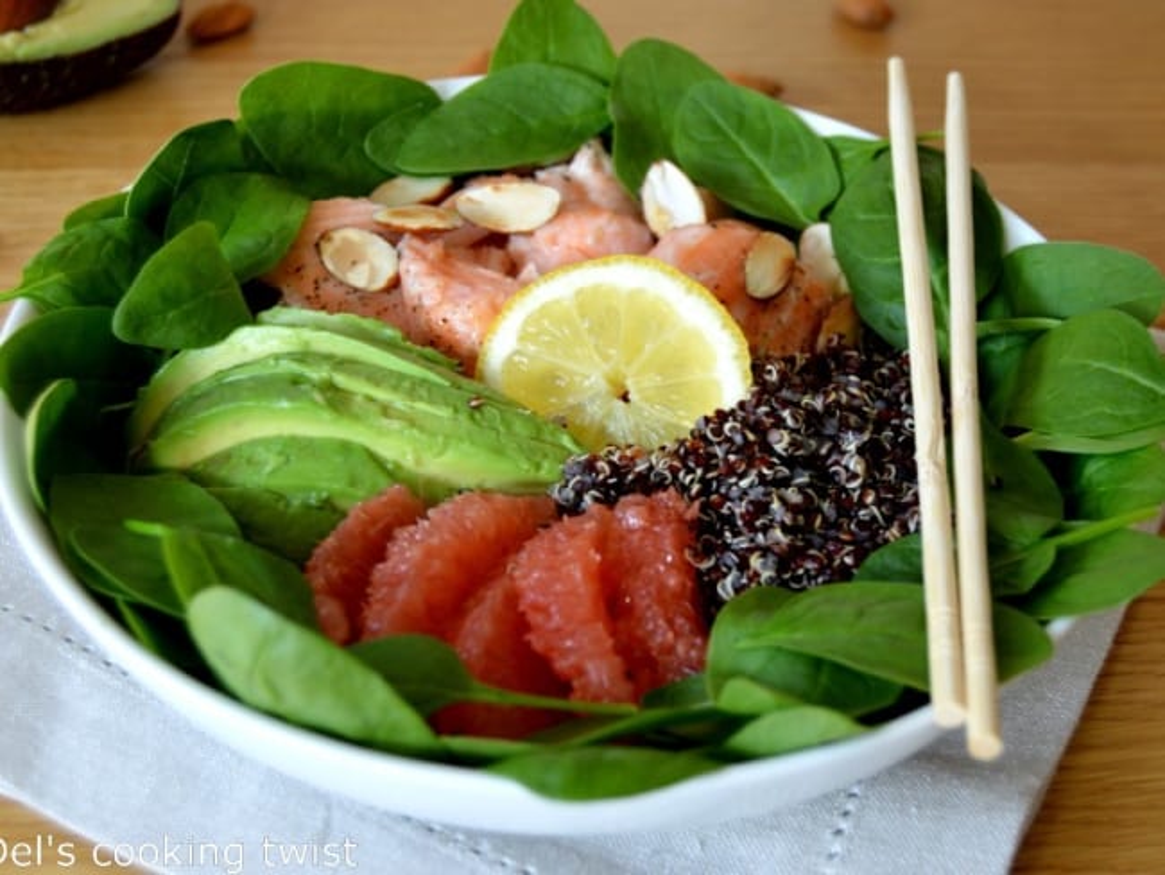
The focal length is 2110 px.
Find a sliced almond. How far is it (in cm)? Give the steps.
Location: (509, 205)
Edge pixels: (456, 207), (561, 201)
Size in the image = √((561 - 456)² + (207 - 201)²) = 105 px
Real size ≈ 2.7 cm
Distance = focal length · real size / size in the image = 2110 · 2.7 / 105 = 54.3 cm
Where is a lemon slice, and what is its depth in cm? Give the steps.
Location: (617, 352)
Edge pixels: (484, 341), (746, 359)
Size in the image = √((746 - 484)² + (359 - 341)²) = 263 px
Real size ≈ 6.0 cm
Distance = focal length · real size / size in the image = 2110 · 6.0 / 263 = 48.1 cm
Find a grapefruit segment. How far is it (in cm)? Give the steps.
Location: (447, 560)
Edge pixels: (362, 628), (543, 495)
Size in the image = √((543 - 362)² + (628 - 495)²) = 225 px
Real size ≈ 4.5 cm
Distance = focal length · real size / size in the image = 2110 · 4.5 / 225 = 42.2 cm
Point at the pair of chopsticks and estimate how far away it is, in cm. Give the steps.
Location: (941, 553)
Edge pixels: (898, 58), (979, 757)
Size in the image = √((979 - 898)² + (757 - 58)²) = 704 px
Real size ≈ 13.7 cm
Distance = focal length · real size / size in the image = 2110 · 13.7 / 704 = 41.1 cm
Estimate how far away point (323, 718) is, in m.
0.379
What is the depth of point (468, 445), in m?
0.449
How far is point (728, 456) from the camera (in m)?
0.444
